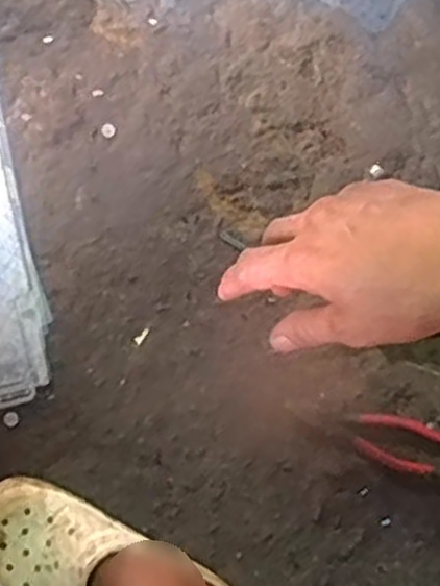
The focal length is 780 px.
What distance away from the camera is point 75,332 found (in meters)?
0.818

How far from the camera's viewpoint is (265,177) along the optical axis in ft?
2.751

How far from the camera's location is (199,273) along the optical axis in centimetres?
82.6

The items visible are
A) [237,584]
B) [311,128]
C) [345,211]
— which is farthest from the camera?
[311,128]

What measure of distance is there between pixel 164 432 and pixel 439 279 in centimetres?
50.4

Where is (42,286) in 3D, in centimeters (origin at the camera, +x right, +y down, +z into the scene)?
(-18.5, -0.7, 82.5)

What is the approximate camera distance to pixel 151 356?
2.661 ft

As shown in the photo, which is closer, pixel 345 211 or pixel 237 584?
pixel 345 211

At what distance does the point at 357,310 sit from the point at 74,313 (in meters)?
0.501

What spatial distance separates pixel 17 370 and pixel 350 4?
1.763ft

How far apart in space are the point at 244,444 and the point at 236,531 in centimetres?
8.3

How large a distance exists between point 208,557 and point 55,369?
0.242 metres

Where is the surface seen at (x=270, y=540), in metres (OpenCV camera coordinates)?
(0.050, 0.241, 0.770)

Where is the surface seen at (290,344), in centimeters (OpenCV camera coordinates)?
(3.8, 2.8, 42.1)

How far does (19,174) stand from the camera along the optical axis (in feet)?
2.777

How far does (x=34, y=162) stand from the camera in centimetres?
84.9

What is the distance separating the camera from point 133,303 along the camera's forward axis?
820 millimetres

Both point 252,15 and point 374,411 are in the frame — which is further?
point 252,15

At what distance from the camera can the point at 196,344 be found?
2.660ft

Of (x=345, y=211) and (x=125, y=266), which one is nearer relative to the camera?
(x=345, y=211)

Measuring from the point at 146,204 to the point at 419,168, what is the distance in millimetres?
292

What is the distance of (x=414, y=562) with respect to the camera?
754 mm

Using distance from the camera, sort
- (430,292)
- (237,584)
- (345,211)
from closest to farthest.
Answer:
(430,292) → (345,211) → (237,584)
